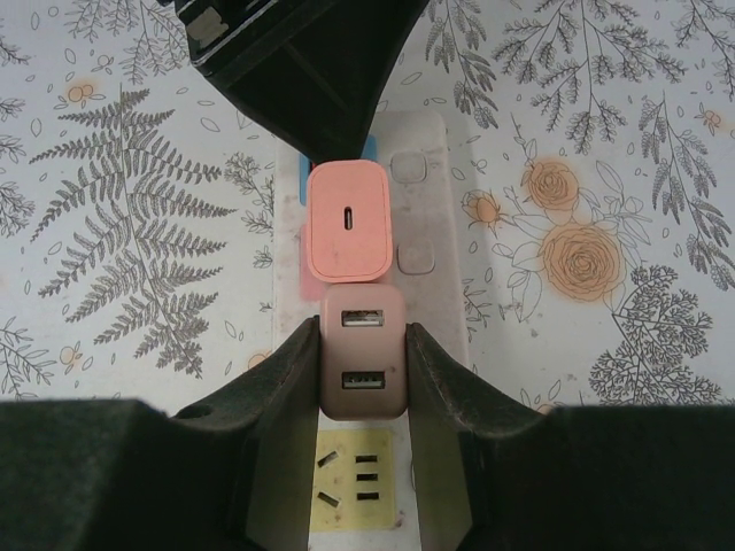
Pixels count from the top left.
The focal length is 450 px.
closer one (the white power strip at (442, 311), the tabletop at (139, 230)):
white power strip
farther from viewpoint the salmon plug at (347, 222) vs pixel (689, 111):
pixel (689, 111)
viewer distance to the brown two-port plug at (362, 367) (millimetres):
130
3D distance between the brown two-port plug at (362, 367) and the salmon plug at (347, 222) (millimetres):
47
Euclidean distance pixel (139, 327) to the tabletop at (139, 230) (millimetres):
49
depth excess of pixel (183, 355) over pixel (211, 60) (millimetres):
92
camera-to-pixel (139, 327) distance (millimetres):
215
